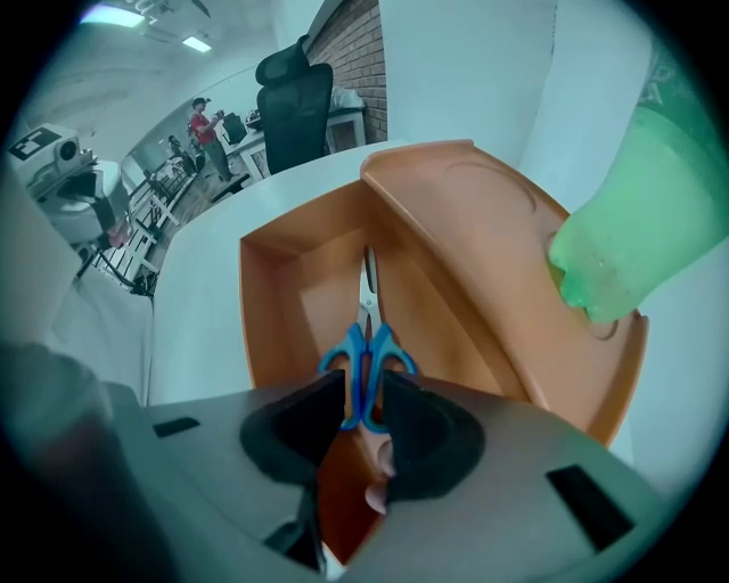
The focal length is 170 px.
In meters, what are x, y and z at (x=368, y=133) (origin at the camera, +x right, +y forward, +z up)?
(0.019, 0.846, 0.961)

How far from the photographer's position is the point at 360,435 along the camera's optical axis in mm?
101

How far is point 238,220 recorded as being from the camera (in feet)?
0.793

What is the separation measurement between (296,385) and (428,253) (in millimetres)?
104

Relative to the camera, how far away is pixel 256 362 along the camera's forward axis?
83mm

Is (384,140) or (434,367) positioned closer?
(434,367)

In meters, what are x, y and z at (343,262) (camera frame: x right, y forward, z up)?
(-0.021, 0.165, 0.026)

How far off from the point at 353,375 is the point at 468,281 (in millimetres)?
93

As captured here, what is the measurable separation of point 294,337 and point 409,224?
4.89 inches

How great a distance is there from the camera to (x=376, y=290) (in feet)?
0.471

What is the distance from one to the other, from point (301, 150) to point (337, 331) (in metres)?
0.808

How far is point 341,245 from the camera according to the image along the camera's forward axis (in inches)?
6.77

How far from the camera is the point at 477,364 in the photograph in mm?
108

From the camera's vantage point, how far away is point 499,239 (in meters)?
0.087

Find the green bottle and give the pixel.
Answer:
[638,218]

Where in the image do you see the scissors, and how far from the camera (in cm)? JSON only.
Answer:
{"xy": [365, 359], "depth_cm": 12.0}

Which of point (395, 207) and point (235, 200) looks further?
point (235, 200)

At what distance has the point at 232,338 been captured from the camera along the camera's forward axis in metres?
0.145

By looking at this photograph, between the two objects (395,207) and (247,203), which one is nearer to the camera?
(395,207)
